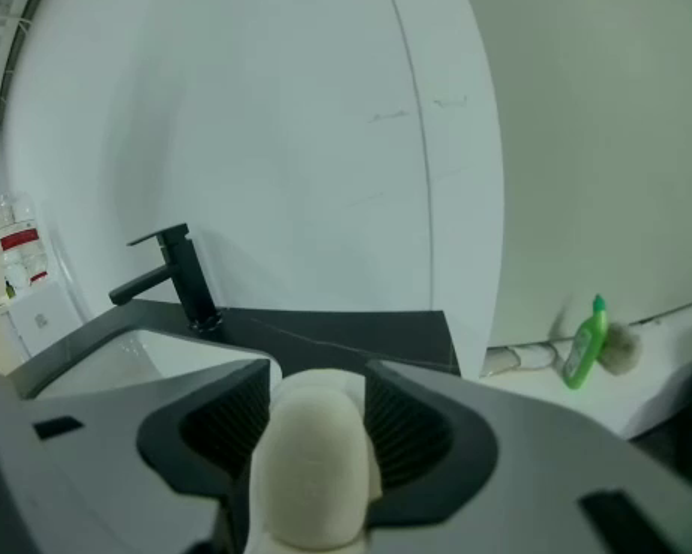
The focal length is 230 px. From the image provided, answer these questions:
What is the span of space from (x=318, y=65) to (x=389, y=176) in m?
0.17

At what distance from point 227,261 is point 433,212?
0.33m

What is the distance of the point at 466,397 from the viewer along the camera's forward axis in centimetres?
7.2

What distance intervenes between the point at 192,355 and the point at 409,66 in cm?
51.1

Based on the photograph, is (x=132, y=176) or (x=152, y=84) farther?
(x=132, y=176)

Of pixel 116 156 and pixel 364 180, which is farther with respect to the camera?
pixel 116 156

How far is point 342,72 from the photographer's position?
207 millimetres

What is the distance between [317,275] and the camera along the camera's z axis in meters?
0.33

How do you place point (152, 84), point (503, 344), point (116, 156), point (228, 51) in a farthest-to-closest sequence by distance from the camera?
1. point (503, 344)
2. point (116, 156)
3. point (152, 84)
4. point (228, 51)

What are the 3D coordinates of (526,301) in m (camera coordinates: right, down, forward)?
(0.421, 0.066, 0.471)

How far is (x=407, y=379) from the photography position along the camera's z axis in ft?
0.30

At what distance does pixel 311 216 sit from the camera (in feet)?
0.96

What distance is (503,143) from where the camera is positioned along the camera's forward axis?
1.087 ft

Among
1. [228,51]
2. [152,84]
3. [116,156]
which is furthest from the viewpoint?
[116,156]

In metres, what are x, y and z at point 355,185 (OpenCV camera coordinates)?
(0.013, -0.112, 0.266)

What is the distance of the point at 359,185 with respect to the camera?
265mm

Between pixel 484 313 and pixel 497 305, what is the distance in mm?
238

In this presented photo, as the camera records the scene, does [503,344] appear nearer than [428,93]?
No

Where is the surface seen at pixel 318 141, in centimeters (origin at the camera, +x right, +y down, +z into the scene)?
(-3.1, -16.7, 24.9)

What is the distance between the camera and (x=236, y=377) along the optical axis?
8.6cm

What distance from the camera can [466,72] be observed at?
0.18 meters

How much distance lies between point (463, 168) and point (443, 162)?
0.079ft

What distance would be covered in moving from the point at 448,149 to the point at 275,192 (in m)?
0.23
